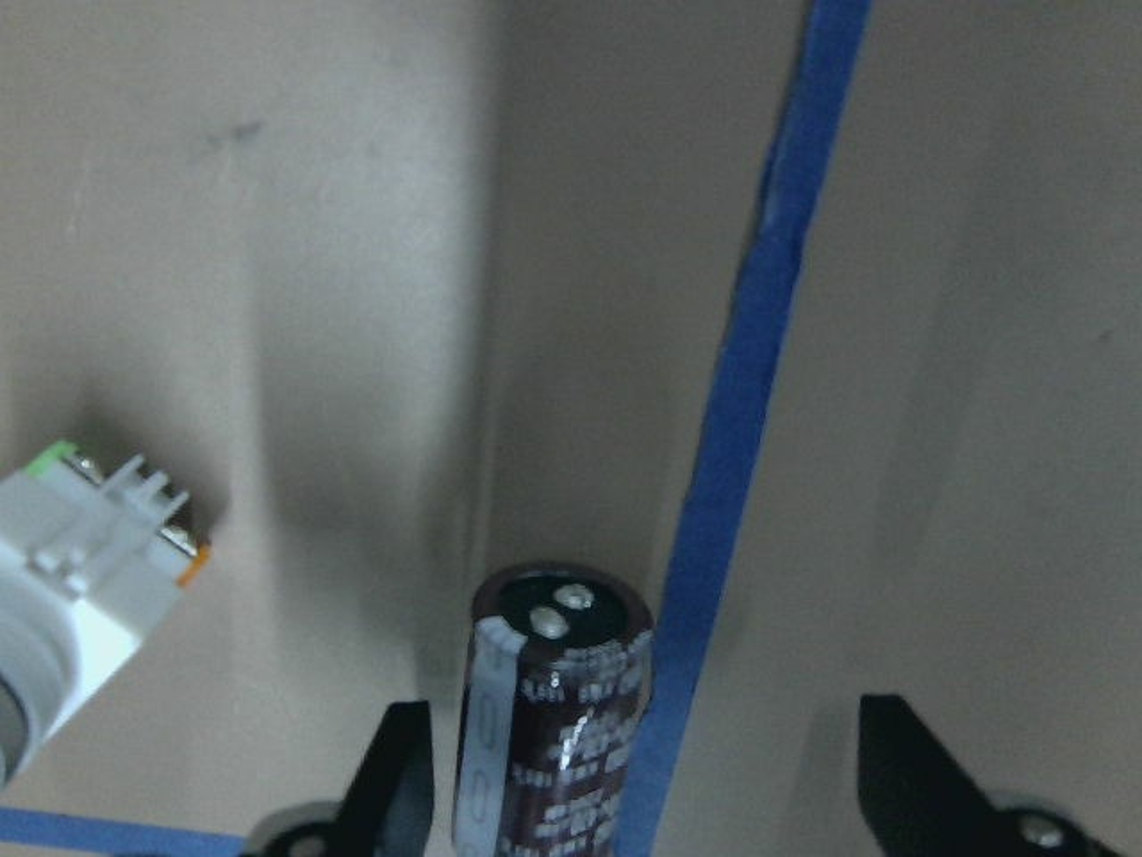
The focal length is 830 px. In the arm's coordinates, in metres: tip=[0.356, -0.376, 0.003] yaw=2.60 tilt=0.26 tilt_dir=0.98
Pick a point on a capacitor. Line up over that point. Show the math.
Capacitor: at (552, 715)
Spot straight below the gripper: (637, 707)
Gap right in the picture ≈ -0.015 m
Gap up in the picture ≈ 0.023 m
Picture right, in the arm's axes = (cos(yaw), sin(yaw)) = (cos(2.60), sin(2.60)) = (-0.857, 0.516)
Picture up, in the arm's axes = (-sin(yaw), cos(yaw)) = (-0.516, -0.857)
Move = gap right × picture right + gap up × picture up = -0.015 × (-0.857, 0.516) + 0.023 × (-0.516, -0.857) = (0.001, -0.027) m
Target = tip + move = (0.356, -0.376) + (0.001, -0.027) = (0.357, -0.403) m
Length of the move = √(0.001² + (-0.027)²) = 0.027 m
Already lined up (within 0.02 m)? 0.027 ≥ 0.02, so no
